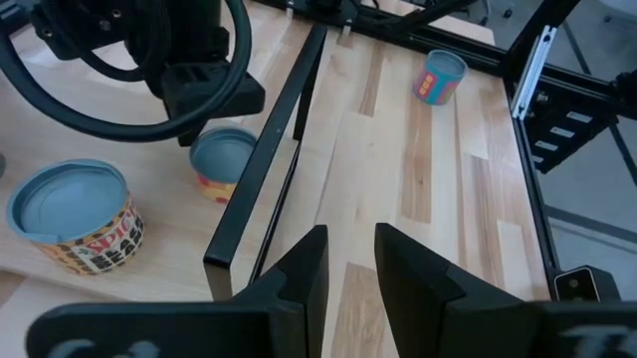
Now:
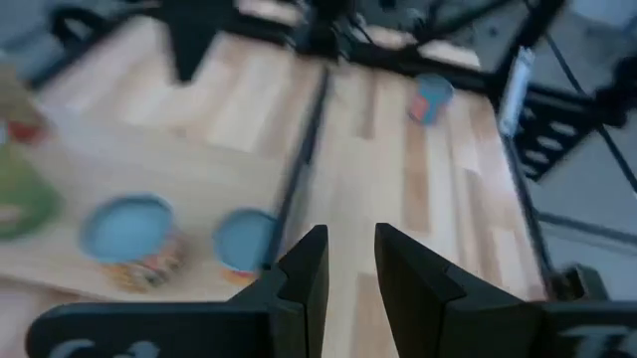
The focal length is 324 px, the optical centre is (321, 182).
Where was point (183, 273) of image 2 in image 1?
[141, 254]
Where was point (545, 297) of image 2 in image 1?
[547, 297]
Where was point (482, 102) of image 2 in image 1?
[495, 85]
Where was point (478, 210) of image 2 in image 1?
[483, 200]
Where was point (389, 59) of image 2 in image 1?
[397, 30]
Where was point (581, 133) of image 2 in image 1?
[597, 123]
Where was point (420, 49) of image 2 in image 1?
[432, 23]
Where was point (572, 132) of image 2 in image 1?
[587, 122]
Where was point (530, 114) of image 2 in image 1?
[546, 100]
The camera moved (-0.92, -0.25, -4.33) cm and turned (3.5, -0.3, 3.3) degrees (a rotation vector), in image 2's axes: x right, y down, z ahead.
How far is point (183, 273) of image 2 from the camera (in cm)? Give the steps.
Match in image 1: (141, 254)
Lens distortion: small
With the camera's turn undone = (141, 254) rotated by (-3.5, 0.3, -3.3) degrees = (145, 285)
Shift in x = 145 - 183 = -38 px
Pixels from centre = 145 - 321 = -176 px
Depth = (focal length × move right - pixels from centre × move ahead) / shift = (324 × (-0.92) - (-176) × (-4.33)) / (-38) = (-298.08 - 762.08) / (-38) = -1060.16 / (-38) = 27.9 cm
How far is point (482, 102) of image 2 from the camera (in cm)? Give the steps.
Match in image 1: (495, 85)
Lens distortion: small
With the camera's turn undone = (495, 85) rotated by (-3.5, 0.3, -3.3) degrees = (489, 96)
Shift in x = 489 - 482 = 7 px, too small to triangulate
Estimated depth ≈ 63.9 cm
